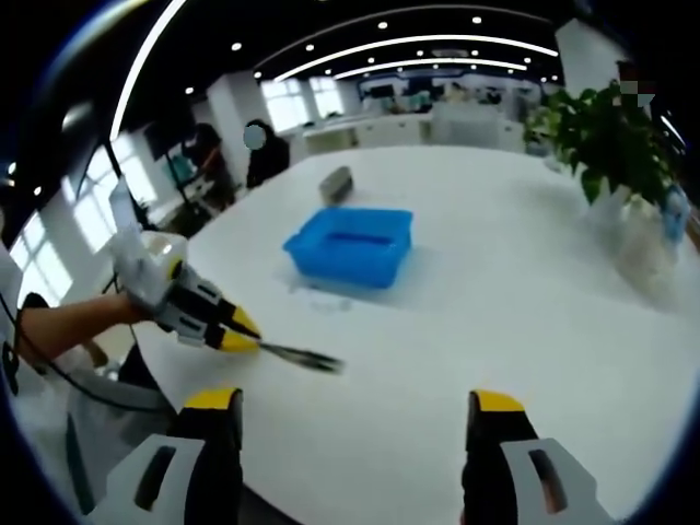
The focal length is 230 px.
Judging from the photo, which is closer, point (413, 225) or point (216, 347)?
point (216, 347)

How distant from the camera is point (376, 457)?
157 millimetres

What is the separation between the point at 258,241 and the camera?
497mm

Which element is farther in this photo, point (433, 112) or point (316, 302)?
point (433, 112)

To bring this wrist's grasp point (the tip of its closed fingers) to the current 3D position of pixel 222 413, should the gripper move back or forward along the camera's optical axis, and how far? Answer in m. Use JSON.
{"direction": "back", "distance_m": 0.047}

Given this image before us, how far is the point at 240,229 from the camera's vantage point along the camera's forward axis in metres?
0.589

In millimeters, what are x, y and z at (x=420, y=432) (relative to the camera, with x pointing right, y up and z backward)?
(60, -136, -166)

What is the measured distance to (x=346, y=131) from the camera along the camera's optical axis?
3.152m

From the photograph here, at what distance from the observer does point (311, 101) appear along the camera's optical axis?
4.370 metres

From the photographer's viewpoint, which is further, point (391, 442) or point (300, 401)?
point (300, 401)

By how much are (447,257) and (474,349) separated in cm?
15.4

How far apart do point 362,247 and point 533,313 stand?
0.274m

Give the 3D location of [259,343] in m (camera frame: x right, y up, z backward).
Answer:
(-0.120, -0.084, -0.275)

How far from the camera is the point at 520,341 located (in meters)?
0.199

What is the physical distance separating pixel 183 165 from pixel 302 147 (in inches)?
74.12

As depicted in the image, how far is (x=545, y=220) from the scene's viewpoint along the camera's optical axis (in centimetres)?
33.8

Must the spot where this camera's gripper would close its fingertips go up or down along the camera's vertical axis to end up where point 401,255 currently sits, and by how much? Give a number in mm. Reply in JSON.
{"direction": "up", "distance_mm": 94}

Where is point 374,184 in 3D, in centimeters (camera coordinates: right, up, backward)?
(6.0, 25.9, -59.5)

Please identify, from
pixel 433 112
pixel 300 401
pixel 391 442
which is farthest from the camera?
pixel 433 112

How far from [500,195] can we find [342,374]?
1.661 feet

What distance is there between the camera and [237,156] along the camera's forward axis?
3352mm

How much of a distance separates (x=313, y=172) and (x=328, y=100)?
5.534m

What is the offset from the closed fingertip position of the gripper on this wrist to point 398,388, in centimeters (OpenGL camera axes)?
(4.0, -4.4, -7.7)

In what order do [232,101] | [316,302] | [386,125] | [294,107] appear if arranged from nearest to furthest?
[316,302], [386,125], [232,101], [294,107]

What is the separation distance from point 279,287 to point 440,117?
151.1 centimetres

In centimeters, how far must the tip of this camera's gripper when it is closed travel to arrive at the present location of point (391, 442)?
9.6

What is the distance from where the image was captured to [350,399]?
0.670 feet
